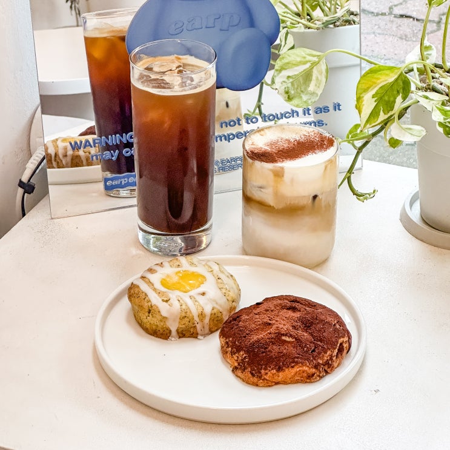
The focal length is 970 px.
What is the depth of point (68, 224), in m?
0.896
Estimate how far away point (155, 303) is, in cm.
73.6
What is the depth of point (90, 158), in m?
0.891
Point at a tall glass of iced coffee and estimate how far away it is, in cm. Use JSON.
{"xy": [173, 143], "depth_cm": 80.0}
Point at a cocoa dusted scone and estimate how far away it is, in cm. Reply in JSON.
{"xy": [284, 341], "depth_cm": 70.6}
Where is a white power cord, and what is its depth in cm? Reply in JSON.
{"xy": [27, 180], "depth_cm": 93.0}
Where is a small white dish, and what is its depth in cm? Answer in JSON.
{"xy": [202, 360], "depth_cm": 72.0}
